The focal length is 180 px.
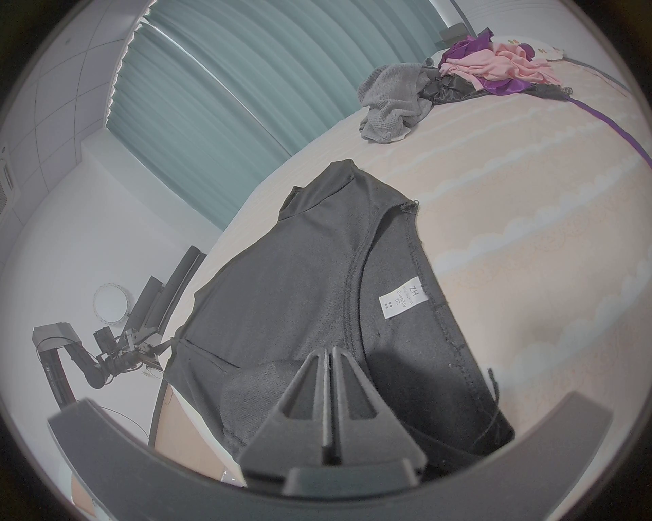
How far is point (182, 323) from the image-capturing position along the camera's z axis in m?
0.47

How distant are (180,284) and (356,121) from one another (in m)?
2.37

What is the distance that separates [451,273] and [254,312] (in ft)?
0.71

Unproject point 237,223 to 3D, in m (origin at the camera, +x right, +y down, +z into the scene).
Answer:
(-0.409, -0.172, 0.758)

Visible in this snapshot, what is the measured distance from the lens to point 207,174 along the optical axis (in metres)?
1.78

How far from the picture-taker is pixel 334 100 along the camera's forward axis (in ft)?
3.59

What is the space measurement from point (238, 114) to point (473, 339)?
6.634 ft

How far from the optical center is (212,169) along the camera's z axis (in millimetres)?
1727

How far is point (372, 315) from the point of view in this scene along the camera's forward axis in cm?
11.5

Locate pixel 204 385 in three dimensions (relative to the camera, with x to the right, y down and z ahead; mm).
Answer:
(-159, 164, 173)

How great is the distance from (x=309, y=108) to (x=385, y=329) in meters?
1.68

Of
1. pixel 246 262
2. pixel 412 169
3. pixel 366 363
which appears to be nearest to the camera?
pixel 366 363

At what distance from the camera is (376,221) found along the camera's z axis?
5.80 inches

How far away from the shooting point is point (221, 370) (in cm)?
17.5

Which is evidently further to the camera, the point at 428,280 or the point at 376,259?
the point at 376,259

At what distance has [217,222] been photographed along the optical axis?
2.44m

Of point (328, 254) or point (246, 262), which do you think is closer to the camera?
point (328, 254)

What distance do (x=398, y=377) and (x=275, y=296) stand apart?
158 millimetres

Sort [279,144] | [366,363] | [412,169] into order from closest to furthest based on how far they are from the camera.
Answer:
[366,363] < [412,169] < [279,144]

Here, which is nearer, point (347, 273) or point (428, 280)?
point (428, 280)

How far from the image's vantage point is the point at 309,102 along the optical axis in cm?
112.5

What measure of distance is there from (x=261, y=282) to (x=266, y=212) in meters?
0.30

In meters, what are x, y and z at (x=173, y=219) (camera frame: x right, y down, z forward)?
(-2.036, -0.548, 1.861)
